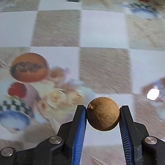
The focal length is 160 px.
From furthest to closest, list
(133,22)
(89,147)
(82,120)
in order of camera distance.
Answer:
(133,22)
(89,147)
(82,120)

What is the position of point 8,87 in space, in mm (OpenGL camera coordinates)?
(-97, -7, -193)

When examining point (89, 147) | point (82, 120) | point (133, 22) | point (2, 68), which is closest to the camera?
point (82, 120)

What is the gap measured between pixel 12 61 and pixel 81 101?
0.346ft

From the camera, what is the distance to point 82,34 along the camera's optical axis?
212 millimetres

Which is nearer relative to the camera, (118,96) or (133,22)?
(118,96)

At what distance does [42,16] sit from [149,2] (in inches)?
7.09

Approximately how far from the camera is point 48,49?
0.206m

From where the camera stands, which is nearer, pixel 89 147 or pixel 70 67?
pixel 89 147

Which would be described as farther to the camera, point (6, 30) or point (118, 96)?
point (6, 30)

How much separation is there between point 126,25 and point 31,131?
0.193 m

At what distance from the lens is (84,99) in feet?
0.626

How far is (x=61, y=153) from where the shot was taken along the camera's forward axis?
78 mm

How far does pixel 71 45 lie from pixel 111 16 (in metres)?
0.077

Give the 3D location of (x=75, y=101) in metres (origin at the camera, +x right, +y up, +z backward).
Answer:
(-0.009, -0.022, -0.190)

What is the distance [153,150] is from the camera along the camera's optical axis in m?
0.073

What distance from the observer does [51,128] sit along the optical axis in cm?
18.1

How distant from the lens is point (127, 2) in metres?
0.231

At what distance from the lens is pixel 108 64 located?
0.202 m

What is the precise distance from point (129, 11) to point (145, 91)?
0.127m

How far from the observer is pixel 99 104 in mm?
115

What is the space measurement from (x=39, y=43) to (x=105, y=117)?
0.474 feet

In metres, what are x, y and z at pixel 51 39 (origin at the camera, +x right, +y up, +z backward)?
(-0.043, 0.057, -0.210)
